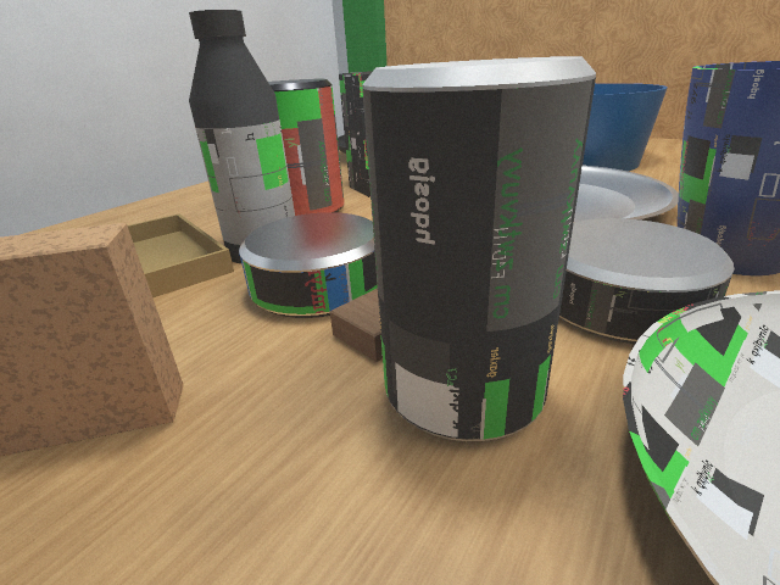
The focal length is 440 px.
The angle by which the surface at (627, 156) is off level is 82 degrees.
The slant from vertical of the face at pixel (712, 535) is 57 degrees.
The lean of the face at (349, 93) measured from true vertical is 0 degrees.
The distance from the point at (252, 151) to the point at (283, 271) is 9.9 cm.
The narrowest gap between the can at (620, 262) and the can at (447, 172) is 3.7 cm.
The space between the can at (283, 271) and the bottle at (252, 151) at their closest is 1.3 cm.
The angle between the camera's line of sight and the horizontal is 28 degrees.
